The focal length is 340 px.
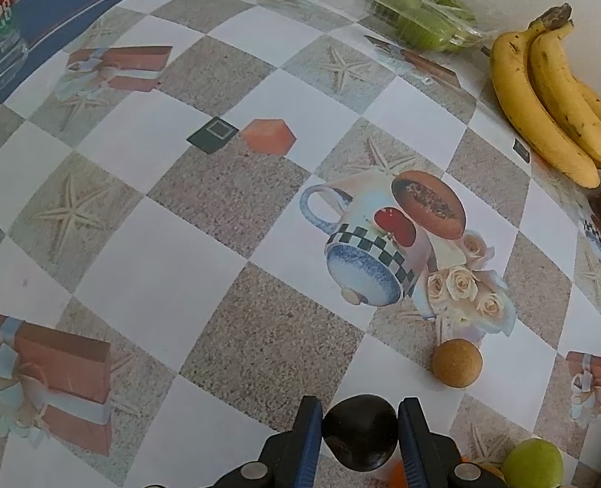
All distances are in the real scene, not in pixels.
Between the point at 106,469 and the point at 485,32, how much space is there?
394mm

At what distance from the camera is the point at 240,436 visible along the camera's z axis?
0.131m

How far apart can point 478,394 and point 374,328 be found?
0.243ft

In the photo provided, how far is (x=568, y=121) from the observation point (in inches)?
8.90

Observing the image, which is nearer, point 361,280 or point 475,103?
point 361,280

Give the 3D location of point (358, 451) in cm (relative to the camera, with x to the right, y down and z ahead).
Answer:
(1.8, 6.9, 9.9)

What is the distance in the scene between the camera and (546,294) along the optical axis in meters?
0.195

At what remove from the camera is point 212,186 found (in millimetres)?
177

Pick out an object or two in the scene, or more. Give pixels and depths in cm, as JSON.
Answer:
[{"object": "dark avocado", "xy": [360, 440], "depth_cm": 9.9}]

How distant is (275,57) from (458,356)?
22.5cm

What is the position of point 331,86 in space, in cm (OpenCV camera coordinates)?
(1.7, -11.0, 22.1)

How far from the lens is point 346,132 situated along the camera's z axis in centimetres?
20.8

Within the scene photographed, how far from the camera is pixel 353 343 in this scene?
0.158 m

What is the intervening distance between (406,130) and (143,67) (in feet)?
0.619

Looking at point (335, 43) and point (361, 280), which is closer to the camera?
point (361, 280)

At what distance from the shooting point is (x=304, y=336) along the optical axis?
15.5cm

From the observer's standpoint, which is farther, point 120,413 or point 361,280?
point 361,280

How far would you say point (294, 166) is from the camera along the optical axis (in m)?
0.191
